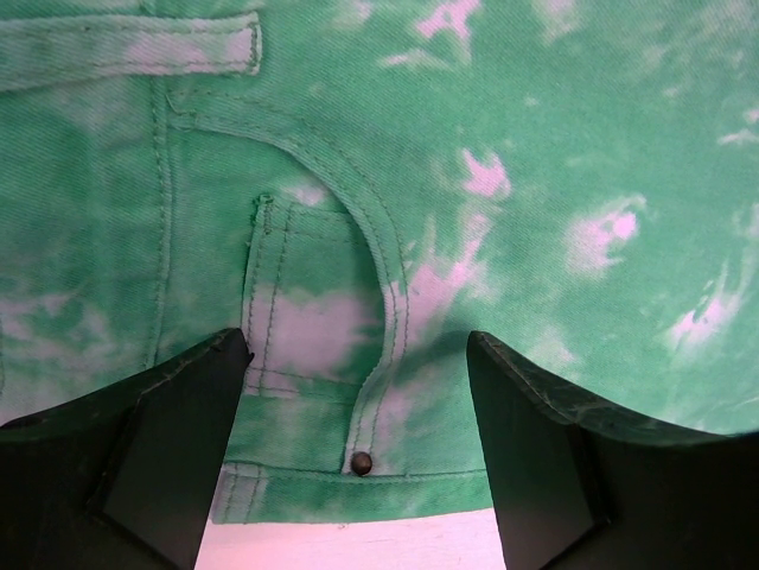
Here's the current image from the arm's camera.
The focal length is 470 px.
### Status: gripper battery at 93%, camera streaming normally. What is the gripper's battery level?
93%

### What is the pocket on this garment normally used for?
It is used for holding small items such as coins or keys.

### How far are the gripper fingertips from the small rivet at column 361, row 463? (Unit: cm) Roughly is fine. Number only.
5

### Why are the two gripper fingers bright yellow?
The gripper fingers are not yellow; they are black.

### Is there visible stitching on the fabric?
Yes, there is.

